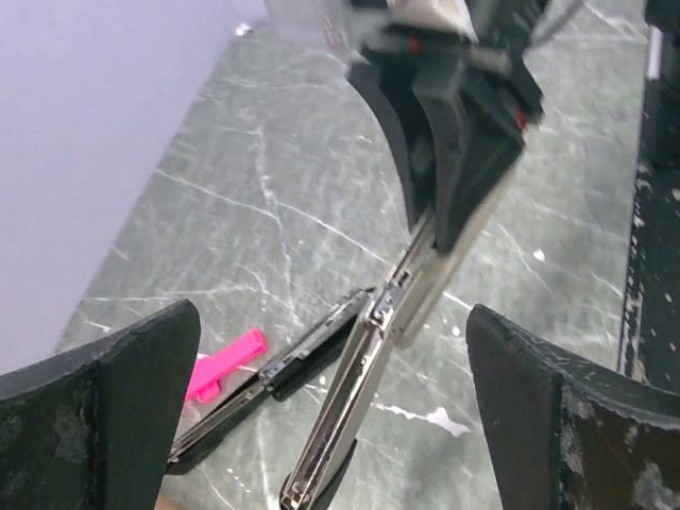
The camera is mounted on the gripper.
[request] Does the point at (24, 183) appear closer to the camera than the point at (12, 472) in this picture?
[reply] No
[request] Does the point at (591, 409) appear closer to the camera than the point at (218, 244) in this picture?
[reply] Yes
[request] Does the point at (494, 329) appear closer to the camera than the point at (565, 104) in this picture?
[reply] Yes
